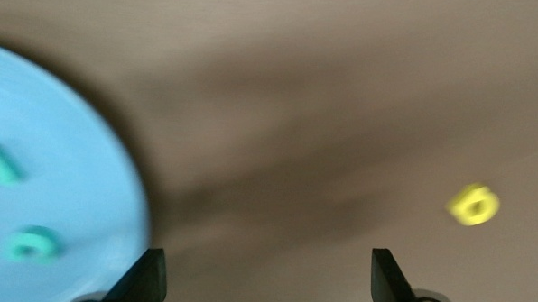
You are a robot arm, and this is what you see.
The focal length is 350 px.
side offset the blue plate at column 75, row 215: 11.6 cm to the left
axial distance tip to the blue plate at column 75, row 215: 3.9 cm
